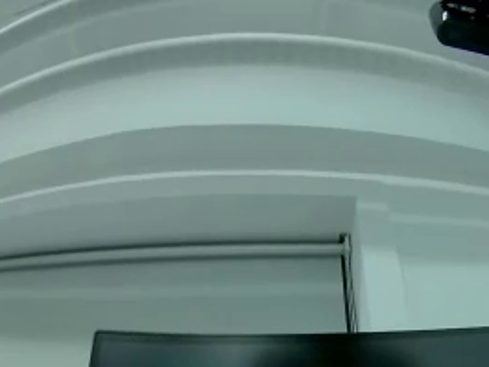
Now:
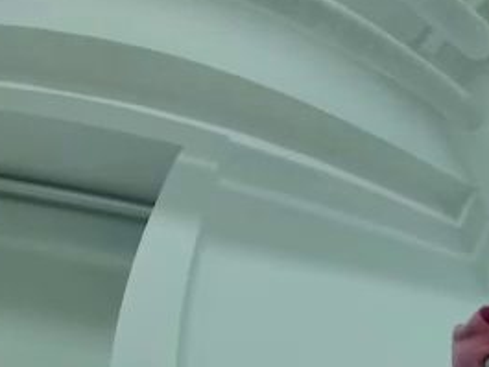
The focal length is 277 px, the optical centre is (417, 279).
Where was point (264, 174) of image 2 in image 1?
[413, 204]
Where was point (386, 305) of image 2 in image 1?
out of view
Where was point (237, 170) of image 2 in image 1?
[393, 206]
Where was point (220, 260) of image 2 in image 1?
[411, 276]
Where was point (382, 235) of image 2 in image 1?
out of view
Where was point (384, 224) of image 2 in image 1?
out of view
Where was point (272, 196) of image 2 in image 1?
[424, 220]
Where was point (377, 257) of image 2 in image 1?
out of view
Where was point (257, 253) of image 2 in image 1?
[432, 265]
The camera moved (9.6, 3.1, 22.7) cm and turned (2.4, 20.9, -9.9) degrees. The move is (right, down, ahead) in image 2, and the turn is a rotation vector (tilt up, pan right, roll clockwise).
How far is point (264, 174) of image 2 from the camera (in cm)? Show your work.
In image 1: (413, 204)
Lens distortion: too large to triangulate
Estimated depth ≈ 65.2 cm
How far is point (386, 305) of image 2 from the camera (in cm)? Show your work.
In image 1: out of view, so can't triangulate
Estimated depth ≈ 72.5 cm
